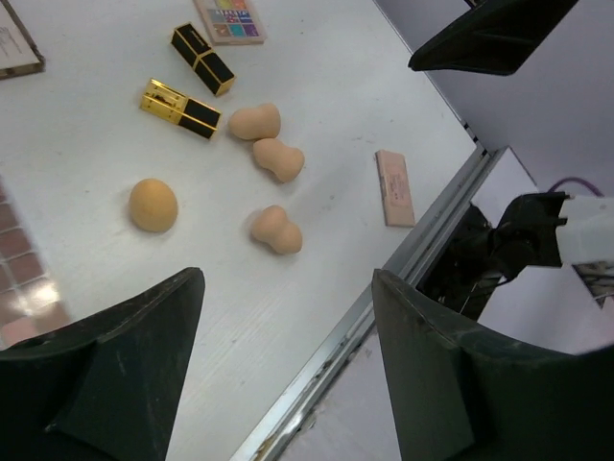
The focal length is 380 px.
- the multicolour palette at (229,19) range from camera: 17 in
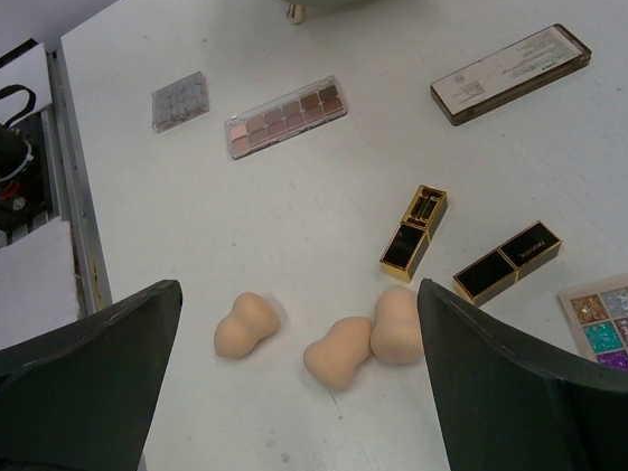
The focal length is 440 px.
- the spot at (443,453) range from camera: 11 in
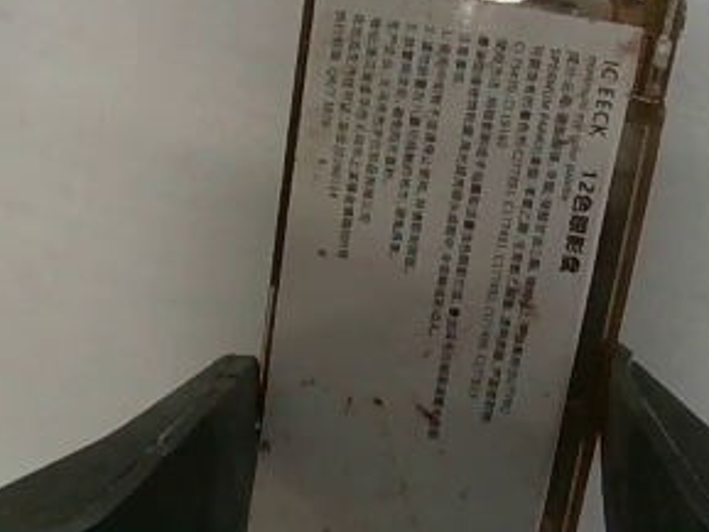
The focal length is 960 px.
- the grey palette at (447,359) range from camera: 5 in
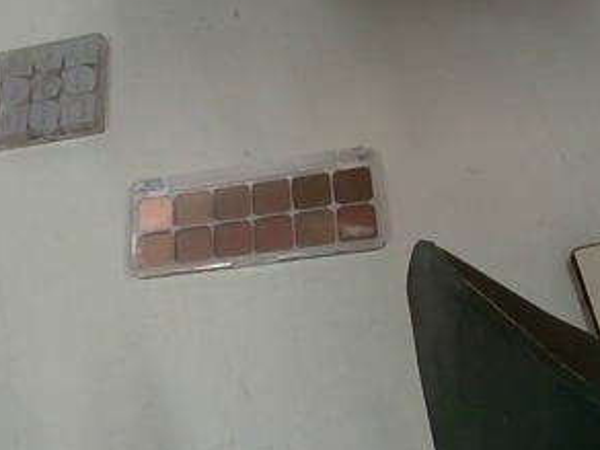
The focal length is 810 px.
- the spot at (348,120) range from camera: 17 in
